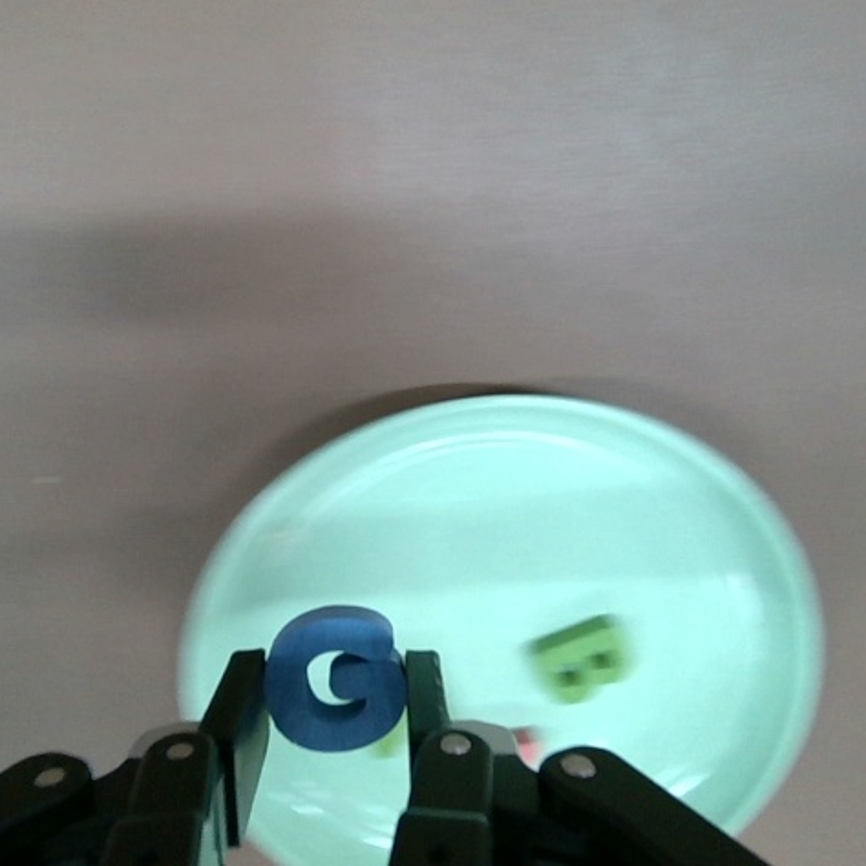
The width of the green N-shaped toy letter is 30 mm.
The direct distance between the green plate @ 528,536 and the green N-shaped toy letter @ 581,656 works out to 47 mm.
